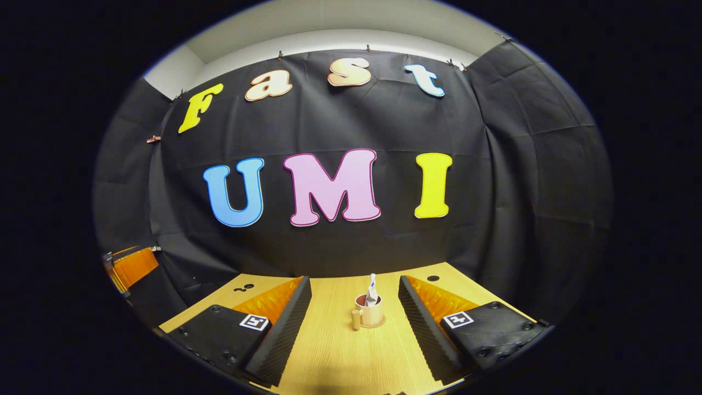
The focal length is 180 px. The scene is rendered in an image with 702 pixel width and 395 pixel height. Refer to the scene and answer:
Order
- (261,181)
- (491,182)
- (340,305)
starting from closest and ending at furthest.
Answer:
(340,305) → (261,181) → (491,182)

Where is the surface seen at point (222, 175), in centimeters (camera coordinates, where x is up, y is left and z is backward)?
(13.3, 54.5, -59.5)

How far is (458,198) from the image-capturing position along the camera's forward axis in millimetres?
725

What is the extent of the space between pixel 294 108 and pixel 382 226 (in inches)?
26.64

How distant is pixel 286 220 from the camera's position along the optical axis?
2.245ft

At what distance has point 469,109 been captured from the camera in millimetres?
680

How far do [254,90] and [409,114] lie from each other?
0.73m

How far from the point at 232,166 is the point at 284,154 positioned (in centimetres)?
23.9

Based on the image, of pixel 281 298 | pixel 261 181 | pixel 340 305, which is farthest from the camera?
pixel 261 181

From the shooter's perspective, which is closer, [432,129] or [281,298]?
[281,298]

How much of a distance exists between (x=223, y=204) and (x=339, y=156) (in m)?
0.56

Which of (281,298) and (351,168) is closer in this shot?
(281,298)

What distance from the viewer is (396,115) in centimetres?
65.7

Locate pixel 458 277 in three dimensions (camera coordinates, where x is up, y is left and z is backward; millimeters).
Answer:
(-370, -470, -593)

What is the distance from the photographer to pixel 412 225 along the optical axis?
0.73 meters

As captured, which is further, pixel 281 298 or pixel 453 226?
pixel 453 226

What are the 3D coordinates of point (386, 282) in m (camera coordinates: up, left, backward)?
(-0.400, -0.161, -0.699)

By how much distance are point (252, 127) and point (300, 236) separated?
1.874 feet

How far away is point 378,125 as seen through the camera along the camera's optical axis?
2.167 ft

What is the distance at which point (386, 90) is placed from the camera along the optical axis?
0.64 metres

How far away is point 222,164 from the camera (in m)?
0.59

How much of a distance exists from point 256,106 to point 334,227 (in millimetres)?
699

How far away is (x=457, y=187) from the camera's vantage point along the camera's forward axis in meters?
0.72
